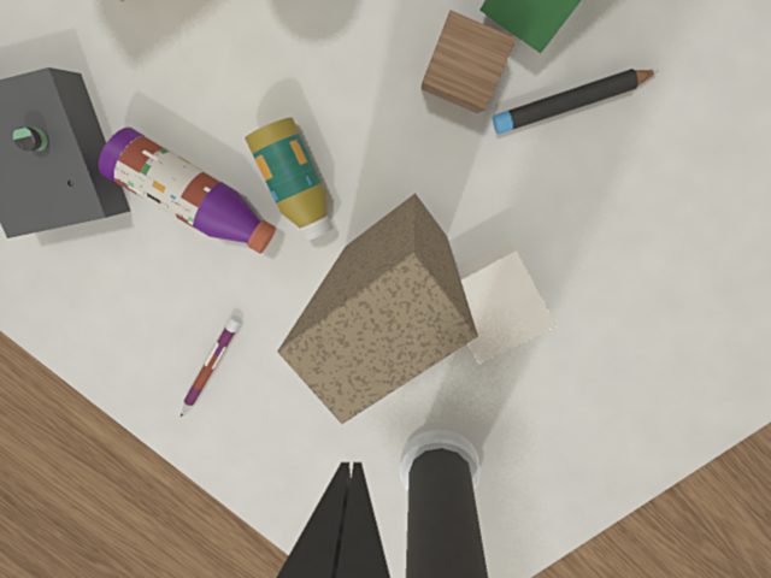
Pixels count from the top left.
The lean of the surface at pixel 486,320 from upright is 90°.
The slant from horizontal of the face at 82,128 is 90°.
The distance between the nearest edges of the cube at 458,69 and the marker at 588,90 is 13 millimeters.
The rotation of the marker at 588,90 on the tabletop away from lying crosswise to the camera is 18°.
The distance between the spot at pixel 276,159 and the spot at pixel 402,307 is 237 millimeters.
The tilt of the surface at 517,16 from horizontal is 37°.
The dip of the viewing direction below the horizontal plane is 72°.
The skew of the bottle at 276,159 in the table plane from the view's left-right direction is 67°.
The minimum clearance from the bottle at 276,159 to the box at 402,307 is 22 millimeters.
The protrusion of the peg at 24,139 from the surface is 16 millimeters.
